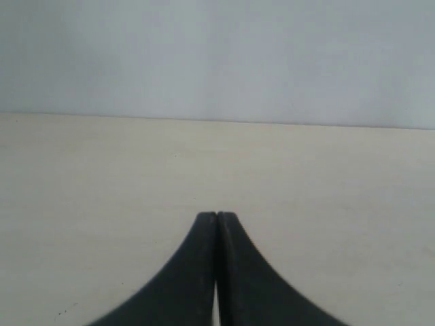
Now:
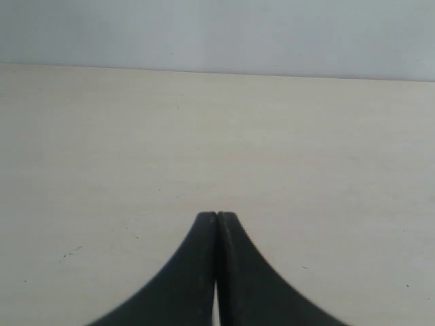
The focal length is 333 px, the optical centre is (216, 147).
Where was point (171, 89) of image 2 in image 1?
[169, 138]
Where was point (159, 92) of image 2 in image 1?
[158, 141]
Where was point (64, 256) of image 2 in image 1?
[58, 315]
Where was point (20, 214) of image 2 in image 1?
[16, 270]
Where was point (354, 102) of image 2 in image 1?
[346, 151]
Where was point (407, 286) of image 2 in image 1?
out of view
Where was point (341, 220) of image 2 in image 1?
[337, 275]
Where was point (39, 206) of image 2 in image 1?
[36, 262]
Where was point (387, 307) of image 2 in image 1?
out of view
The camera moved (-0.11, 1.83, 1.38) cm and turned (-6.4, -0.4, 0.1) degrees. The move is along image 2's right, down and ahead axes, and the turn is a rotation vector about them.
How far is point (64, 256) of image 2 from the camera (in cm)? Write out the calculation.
In image 1: (58, 315)
Lens distortion: small
Corrected for the turn = (58, 315) rotated by (6.4, 0.4, -0.1) degrees = (69, 270)
Shift in y = 270 - 256 = 14 px
Pixels from centre = 270 - 147 = 123 px
Depth = (focal length × move down - pixels from centre × move ahead) / shift = (333 × 1.83 - 123 × 1.38) / 14 = (609.39 - 169.74) / 14 = 439.65 / 14 = 31.4 cm
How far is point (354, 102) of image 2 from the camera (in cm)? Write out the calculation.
In image 1: (346, 151)
Lens distortion: small
Corrected for the turn = (346, 151) rotated by (6.4, 0.4, -0.1) degrees = (349, 113)
Shift in y = 113 - 102 = 11 px
Pixels from centre = 113 - 147 = -34 px
Depth = (focal length × move down - pixels from centre × move ahead) / shift = (333 × 1.83 - (-34) × 1.38) / 11 = (609.39 - (-46.92)) / 11 = 656.31 / 11 = 59.7 cm
